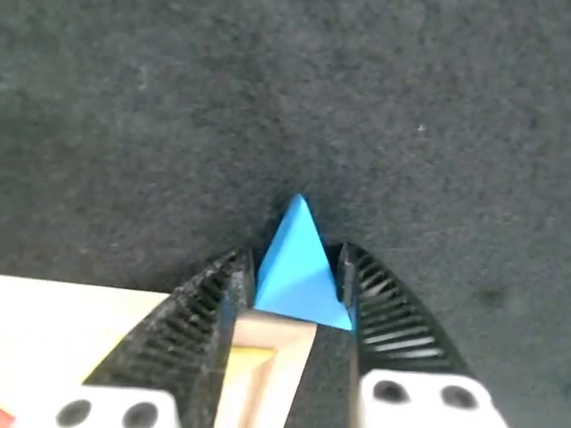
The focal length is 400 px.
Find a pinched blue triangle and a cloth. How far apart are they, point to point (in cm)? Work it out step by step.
Pinched blue triangle: pixel (299, 268), depth ≈ 12.2 cm
Cloth: pixel (401, 107), depth ≈ 11.6 cm
Gap across the image ≈ 5.5 cm
Depth gap = 12.2 − 11.6 = 0.6 cm
Total distance = √(gap across the image² + depth gap²) = √(5.5² + 0.6²) = 5.5 cm
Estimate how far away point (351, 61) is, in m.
0.108
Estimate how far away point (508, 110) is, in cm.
12.3
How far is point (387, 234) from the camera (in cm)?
13.2
